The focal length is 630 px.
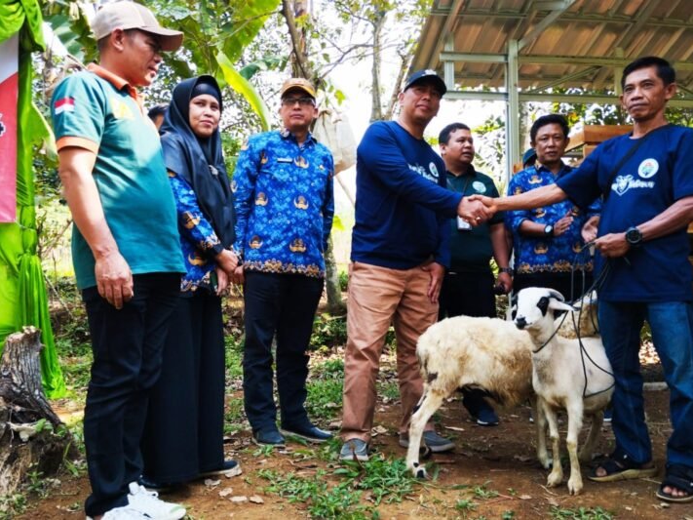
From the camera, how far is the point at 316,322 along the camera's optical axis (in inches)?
370

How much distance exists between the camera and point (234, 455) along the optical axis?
4241mm

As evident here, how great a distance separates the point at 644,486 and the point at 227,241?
9.45 feet

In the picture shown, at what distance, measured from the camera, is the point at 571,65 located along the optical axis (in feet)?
28.9

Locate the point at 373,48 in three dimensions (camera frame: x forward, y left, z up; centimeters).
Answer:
(1292, -56, 435)

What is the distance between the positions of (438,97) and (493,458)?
8.26 ft

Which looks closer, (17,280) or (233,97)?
(17,280)

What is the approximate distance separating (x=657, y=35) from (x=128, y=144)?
25.1ft

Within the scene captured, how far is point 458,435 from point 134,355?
287cm

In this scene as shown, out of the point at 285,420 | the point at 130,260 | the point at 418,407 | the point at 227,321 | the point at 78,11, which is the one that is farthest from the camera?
the point at 227,321

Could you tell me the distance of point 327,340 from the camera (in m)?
9.19

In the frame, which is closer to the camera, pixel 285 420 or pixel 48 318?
pixel 285 420

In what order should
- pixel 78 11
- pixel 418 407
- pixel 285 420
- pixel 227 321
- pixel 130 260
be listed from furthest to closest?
pixel 227 321
pixel 78 11
pixel 285 420
pixel 418 407
pixel 130 260

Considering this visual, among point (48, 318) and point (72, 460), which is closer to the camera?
point (72, 460)

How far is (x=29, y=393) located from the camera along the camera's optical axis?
3877 mm

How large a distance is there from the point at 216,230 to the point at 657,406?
14.3 feet

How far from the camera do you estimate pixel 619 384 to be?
3.83m

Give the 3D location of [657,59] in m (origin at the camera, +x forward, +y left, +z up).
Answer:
(3.69, -1.84, 1.19)

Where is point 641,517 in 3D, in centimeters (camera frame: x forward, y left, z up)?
(329, -156, -136)

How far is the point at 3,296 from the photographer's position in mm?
6782

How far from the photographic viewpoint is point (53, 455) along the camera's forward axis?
3841mm

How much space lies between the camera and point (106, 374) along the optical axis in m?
2.85

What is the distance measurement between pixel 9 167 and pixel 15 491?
420cm
